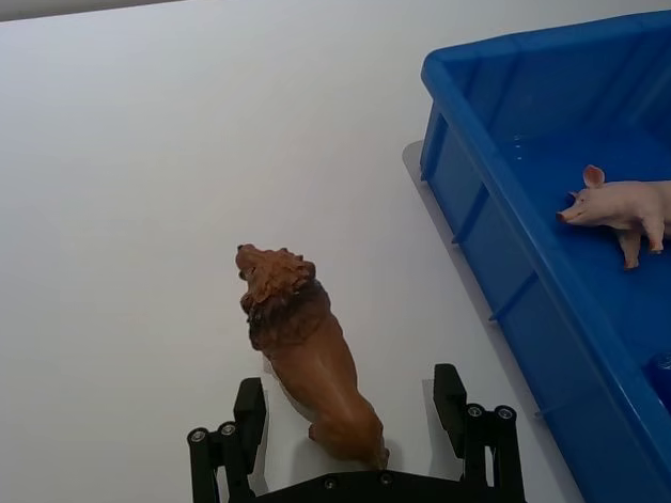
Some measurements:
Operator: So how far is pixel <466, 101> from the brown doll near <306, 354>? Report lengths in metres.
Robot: 0.126 m.
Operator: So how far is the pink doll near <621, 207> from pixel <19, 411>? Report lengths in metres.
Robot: 0.289 m.
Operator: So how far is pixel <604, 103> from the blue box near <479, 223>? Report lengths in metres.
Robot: 0.136 m.
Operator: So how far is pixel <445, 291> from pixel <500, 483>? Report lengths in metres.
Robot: 0.098 m.
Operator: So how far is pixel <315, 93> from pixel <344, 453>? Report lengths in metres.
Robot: 0.231 m.
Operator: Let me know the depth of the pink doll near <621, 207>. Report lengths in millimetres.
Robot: 206 mm.
